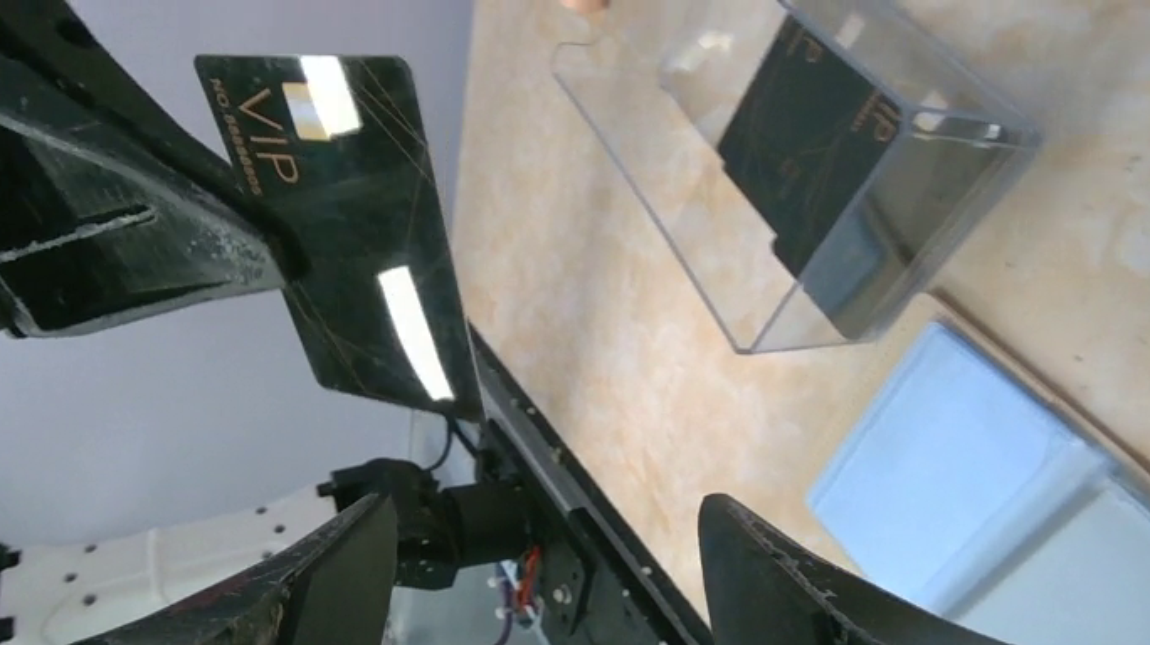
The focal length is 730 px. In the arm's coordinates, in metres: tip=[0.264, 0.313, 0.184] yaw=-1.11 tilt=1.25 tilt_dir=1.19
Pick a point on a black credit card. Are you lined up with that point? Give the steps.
Black credit card: pixel (316, 113)
Spot straight below the gripper: (1027, 455)
Gap right in the image ≈ -0.022 m
Gap up in the image ≈ 0.079 m
Image right, in the arm's axes = (cos(yaw), sin(yaw)) = (cos(-1.11), sin(-1.11)) = (0.445, -0.896)
Image up, in the arm's axes = (-sin(yaw), cos(yaw)) = (0.896, 0.445)
Move = gap right · image right + gap up · image up = -0.022 · (0.445, -0.896) + 0.079 · (0.896, 0.445) = (0.061, 0.055) m
New position = tip + move = (0.264, 0.313) + (0.061, 0.055) = (0.325, 0.368) m
Length of the move = √(0.061² + 0.055²) = 0.082 m
Lined up (within 0.02 m)? 0.082 ≥ 0.02, so no
